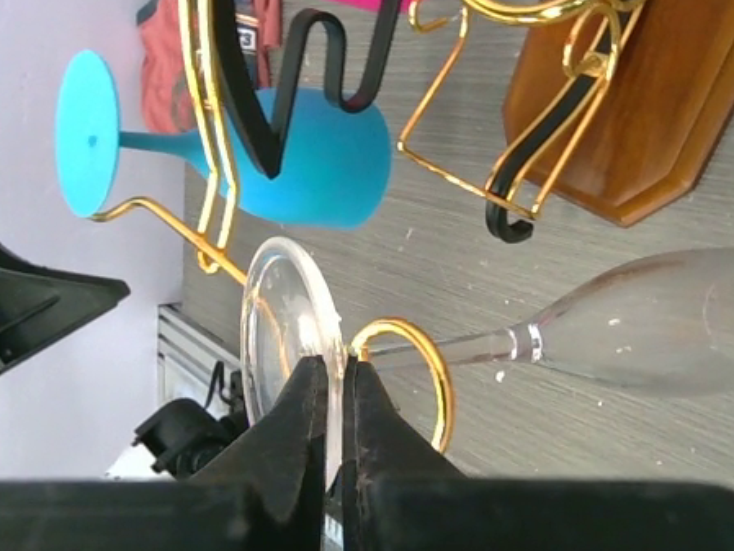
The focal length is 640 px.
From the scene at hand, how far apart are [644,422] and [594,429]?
0.04m

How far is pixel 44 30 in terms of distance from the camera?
0.72 meters

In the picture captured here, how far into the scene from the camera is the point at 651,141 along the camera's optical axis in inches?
14.48

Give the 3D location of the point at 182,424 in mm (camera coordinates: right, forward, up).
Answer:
(-178, 610, -144)

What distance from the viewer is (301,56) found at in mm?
227

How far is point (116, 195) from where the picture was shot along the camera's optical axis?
82.4 centimetres

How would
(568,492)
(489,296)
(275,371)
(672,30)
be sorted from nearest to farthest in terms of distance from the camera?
(568,492) → (275,371) → (672,30) → (489,296)

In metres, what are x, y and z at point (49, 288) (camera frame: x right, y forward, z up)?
(-0.206, 0.408, -0.009)

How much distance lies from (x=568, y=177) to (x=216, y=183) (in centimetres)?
25.3

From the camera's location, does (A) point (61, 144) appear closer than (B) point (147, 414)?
Yes

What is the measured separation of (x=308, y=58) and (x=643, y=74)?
333 millimetres

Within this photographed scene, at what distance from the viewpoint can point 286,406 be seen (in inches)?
4.24

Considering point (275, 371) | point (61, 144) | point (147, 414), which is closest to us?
point (275, 371)

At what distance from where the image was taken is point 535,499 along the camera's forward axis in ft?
0.11

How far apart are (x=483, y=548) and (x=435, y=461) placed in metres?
0.06

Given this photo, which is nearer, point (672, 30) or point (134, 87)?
point (672, 30)

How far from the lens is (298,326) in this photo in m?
0.17

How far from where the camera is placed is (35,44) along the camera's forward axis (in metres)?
0.72

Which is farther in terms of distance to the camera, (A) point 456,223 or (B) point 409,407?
(B) point 409,407

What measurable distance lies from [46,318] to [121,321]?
0.50 metres

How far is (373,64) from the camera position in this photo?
0.26 meters

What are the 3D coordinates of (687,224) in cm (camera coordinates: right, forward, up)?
(18.3, 37.2, 2.9)

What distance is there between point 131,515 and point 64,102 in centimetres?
31.7
